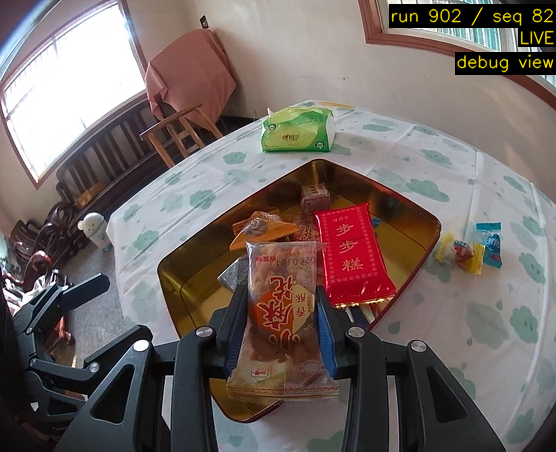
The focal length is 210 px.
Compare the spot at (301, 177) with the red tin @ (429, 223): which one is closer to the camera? the red tin @ (429, 223)
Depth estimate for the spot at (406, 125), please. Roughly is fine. approx. 40 cm
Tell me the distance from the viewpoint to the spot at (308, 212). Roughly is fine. approx. 24 cm
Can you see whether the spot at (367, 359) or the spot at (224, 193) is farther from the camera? the spot at (224, 193)
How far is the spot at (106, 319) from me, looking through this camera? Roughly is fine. approx. 94 cm
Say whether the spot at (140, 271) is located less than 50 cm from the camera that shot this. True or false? true
